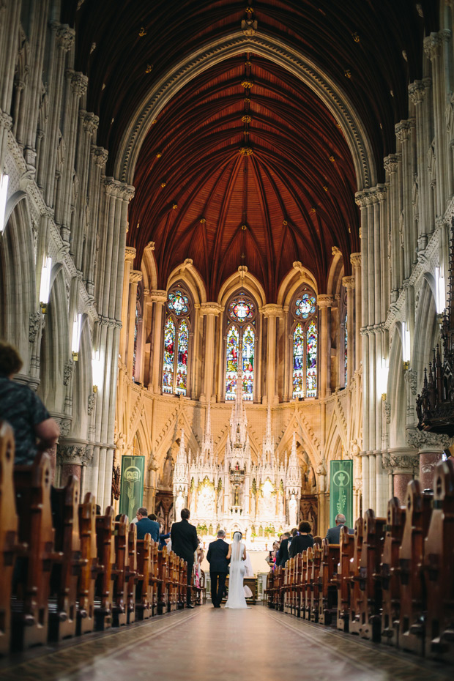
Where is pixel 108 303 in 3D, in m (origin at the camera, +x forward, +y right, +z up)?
(25.97, -3.78, 1.18)

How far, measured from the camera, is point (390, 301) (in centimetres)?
2411

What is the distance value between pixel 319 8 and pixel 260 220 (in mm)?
14554

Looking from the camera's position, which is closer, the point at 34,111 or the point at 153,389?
the point at 34,111

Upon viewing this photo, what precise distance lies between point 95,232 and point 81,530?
1819 centimetres

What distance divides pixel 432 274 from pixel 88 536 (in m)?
13.3

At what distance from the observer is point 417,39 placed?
2172 centimetres

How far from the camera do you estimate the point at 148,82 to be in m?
27.5

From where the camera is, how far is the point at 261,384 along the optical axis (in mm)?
38719

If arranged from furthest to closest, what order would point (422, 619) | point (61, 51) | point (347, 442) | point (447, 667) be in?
point (347, 442) > point (61, 51) > point (422, 619) > point (447, 667)

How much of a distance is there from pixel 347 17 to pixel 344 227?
34.1ft

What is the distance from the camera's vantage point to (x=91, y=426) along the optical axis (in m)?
24.1

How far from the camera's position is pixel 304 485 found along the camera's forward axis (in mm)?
36344

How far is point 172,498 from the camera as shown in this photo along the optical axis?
3606 cm

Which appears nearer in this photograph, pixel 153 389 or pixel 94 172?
pixel 94 172

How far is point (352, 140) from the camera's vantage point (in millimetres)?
27141

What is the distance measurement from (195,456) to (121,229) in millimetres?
12598

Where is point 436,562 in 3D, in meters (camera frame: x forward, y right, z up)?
(5.53, 1.43, -1.51)

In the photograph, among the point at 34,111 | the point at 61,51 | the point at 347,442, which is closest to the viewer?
the point at 34,111

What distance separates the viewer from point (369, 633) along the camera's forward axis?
7.69 metres

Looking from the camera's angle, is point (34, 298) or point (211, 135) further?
point (211, 135)

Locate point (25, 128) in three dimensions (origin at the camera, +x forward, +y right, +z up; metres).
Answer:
(15.74, -3.89, 4.11)

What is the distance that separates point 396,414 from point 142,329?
52.4 ft
